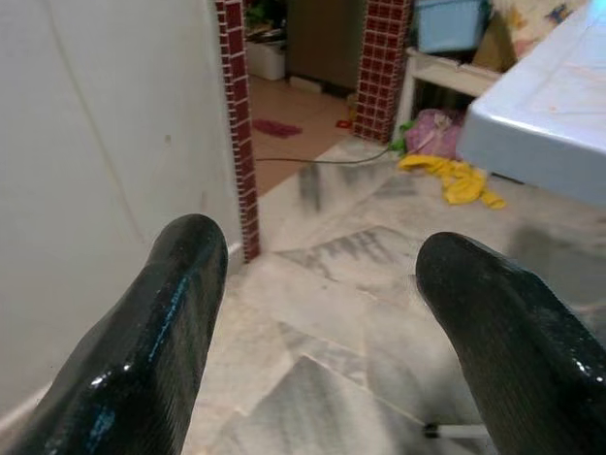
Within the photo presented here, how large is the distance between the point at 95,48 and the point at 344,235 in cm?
85.5

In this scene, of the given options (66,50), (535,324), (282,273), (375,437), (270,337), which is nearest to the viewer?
(535,324)

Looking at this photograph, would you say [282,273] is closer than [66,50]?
No

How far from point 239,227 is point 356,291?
0.374m

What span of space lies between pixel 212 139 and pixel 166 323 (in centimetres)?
89.1

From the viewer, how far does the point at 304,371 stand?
3.036ft

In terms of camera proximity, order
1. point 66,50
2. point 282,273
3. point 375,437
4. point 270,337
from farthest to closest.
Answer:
point 282,273 → point 270,337 → point 375,437 → point 66,50

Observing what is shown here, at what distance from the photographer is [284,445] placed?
0.808 m

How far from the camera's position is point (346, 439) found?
32.19 inches

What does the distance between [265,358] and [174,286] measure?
3.062ft

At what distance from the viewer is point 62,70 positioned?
0.609 metres

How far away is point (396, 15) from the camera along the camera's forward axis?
4.730 ft

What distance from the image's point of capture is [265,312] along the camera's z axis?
3.438 ft

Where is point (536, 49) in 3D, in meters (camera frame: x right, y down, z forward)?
(0.305, -0.232, 0.511)

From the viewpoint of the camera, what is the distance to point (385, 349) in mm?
964

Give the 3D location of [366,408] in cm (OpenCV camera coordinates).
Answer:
(14.0, 39.9, 86.2)

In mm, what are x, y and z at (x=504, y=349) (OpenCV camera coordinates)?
(36, 22, 69)

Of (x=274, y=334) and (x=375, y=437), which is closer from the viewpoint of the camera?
(x=375, y=437)

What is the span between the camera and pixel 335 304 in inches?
42.05

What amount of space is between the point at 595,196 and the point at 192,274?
1.027 feet

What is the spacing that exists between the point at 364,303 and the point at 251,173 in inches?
18.11

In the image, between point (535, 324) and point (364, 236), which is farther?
point (364, 236)

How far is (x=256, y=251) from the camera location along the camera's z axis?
1189 millimetres
